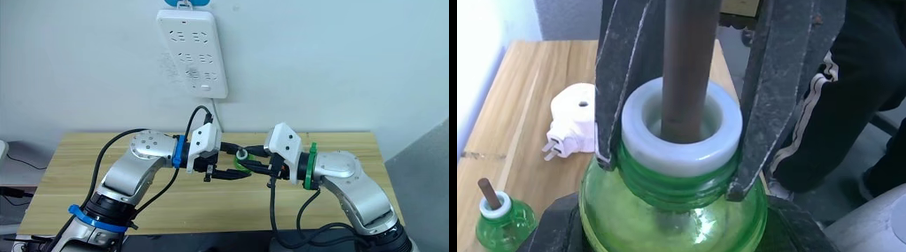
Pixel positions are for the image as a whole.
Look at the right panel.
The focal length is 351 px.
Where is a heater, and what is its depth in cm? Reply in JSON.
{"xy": [572, 129], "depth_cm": 31.6}
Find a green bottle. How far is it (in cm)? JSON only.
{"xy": [673, 237], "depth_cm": 6.8}
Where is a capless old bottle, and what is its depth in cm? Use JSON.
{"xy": [504, 226], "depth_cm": 24.5}
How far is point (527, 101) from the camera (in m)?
0.39
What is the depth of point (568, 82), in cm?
41.8
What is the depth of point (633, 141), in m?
0.06
